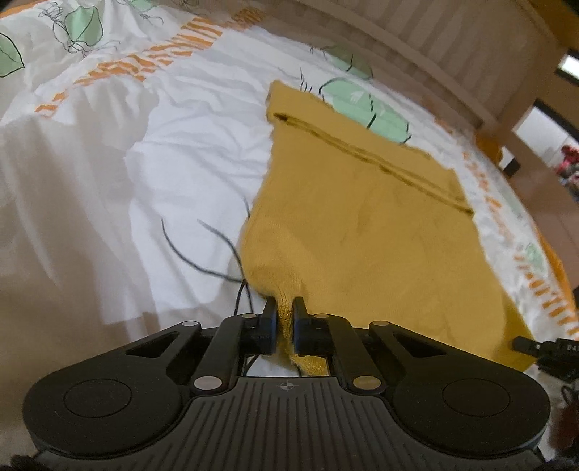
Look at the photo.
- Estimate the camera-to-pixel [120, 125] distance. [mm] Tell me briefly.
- The distance from the camera to pixel [120, 125] is 193 millimetres.
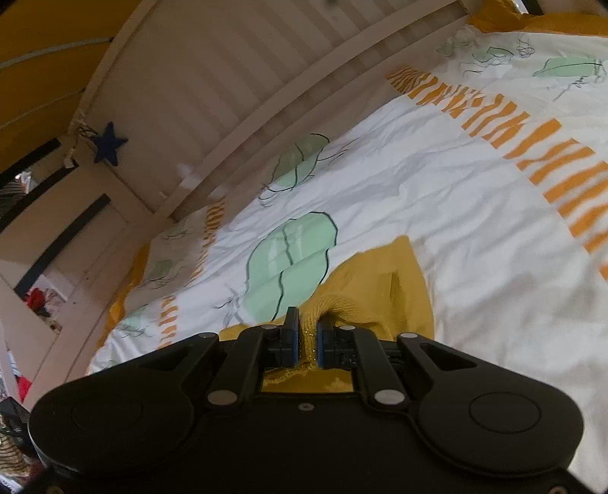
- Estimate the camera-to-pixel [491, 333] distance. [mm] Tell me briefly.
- The distance from the camera to pixel [491, 333] is 179 millimetres.
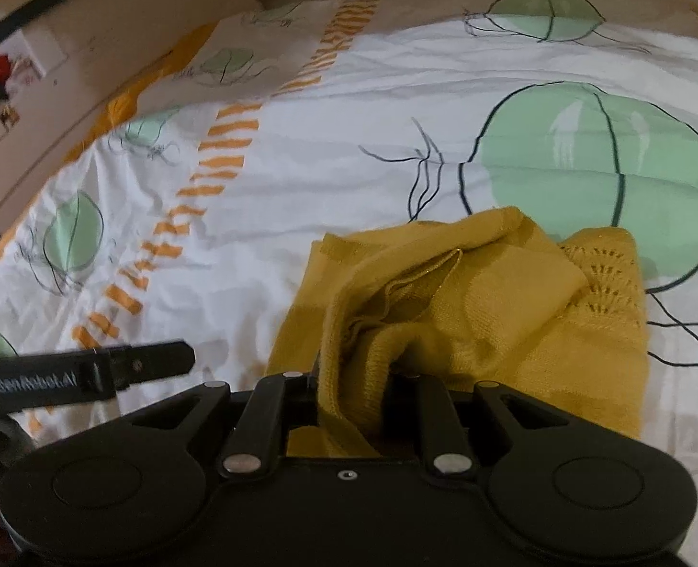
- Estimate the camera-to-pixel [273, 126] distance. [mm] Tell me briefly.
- The distance from the camera to pixel [273, 126] is 413 millimetres.
